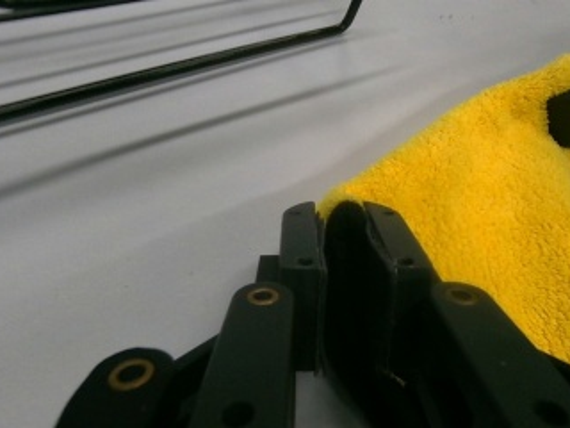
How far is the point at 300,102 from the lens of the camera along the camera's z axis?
0.14 meters

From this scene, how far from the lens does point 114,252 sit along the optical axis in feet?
0.35

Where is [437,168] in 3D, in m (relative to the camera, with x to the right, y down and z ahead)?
(0.044, -0.013, 0.111)

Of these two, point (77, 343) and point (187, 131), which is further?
point (187, 131)

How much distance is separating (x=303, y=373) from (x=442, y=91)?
136 millimetres

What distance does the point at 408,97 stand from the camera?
0.16 metres

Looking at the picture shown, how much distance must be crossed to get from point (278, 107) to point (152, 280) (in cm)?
7.5

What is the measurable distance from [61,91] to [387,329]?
12.1 cm

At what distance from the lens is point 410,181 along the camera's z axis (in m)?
0.11

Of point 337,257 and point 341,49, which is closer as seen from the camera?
point 337,257

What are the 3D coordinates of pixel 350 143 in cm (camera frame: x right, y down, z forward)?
(2.4, -2.6, 14.1)

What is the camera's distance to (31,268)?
99 mm

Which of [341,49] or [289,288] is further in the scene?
[341,49]

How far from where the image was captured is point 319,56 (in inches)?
6.25

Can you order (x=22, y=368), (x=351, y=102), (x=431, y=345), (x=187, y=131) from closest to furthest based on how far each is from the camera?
(x=431, y=345) → (x=22, y=368) → (x=187, y=131) → (x=351, y=102)

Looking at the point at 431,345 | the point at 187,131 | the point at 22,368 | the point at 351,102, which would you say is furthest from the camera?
the point at 351,102

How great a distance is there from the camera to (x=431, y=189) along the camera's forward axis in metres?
0.11

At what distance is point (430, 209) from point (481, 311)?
4.5cm

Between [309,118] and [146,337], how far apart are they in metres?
0.09

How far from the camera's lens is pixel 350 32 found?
0.557 feet

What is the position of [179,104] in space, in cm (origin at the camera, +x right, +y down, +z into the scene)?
(-3.6, -3.7, 13.2)

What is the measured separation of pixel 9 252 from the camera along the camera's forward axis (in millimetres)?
100

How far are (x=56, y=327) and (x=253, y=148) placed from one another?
76 mm
